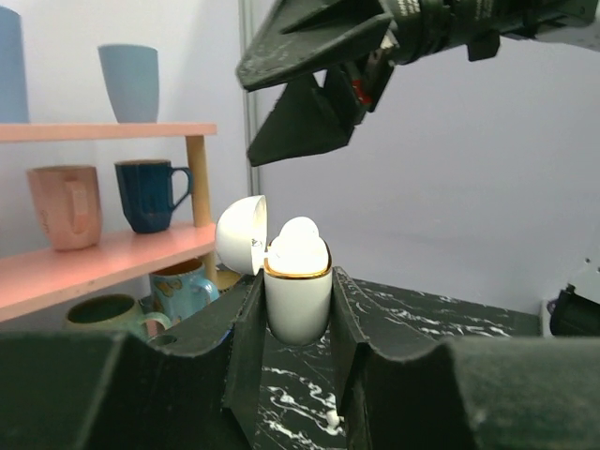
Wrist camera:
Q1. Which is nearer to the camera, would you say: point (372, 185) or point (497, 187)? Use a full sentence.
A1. Measured from the camera, the closer of point (372, 185) and point (497, 187) is point (497, 187).

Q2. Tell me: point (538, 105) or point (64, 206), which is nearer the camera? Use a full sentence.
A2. Between point (538, 105) and point (64, 206), the one closer to the camera is point (64, 206).

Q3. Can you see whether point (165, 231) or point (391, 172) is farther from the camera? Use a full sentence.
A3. Seen from the camera, of point (165, 231) and point (391, 172) the further one is point (391, 172).

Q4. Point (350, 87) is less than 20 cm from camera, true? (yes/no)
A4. No.

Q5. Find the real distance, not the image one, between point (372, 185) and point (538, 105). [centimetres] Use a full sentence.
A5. Measured point to point, point (372, 185) and point (538, 105) are 36.3 cm apart.

